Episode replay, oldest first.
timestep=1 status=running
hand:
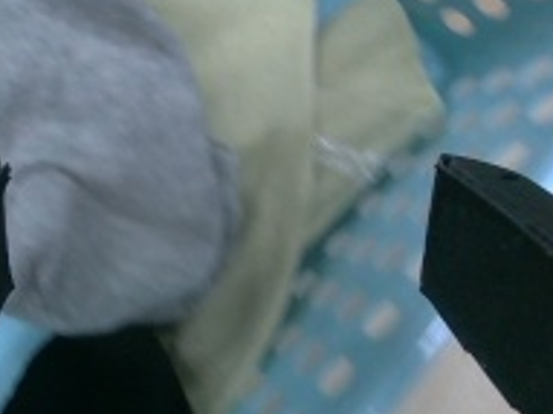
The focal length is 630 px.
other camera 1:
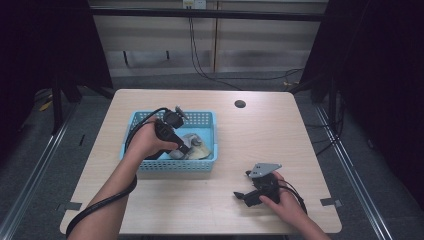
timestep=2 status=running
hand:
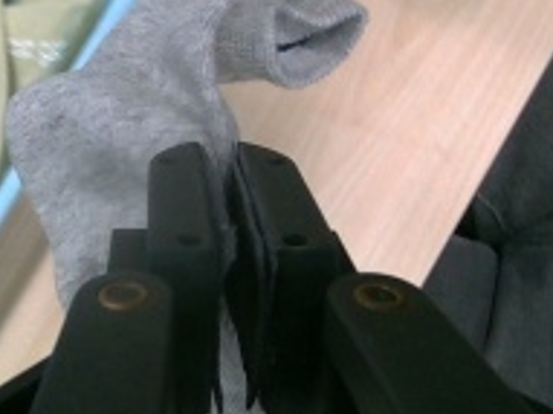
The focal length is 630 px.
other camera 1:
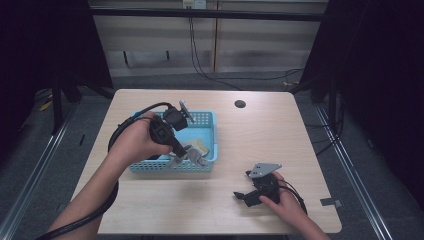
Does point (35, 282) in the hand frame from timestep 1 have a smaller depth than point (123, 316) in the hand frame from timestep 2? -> no
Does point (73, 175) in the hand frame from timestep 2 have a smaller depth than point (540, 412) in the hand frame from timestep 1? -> no
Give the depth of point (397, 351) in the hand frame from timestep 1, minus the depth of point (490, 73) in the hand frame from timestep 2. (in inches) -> -8.0 inches
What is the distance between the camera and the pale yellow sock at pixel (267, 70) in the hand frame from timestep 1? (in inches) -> 7.1 inches
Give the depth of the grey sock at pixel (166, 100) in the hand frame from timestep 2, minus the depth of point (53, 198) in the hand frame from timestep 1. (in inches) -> -0.9 inches
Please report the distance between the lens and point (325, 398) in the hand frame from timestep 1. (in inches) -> 5.3 inches
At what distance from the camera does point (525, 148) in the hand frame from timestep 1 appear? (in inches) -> 5.7 inches
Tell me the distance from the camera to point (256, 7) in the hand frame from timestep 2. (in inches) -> 5.4 inches
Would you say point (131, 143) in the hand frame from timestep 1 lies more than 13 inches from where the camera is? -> no
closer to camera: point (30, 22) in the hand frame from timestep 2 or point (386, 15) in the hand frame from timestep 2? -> point (30, 22) in the hand frame from timestep 2
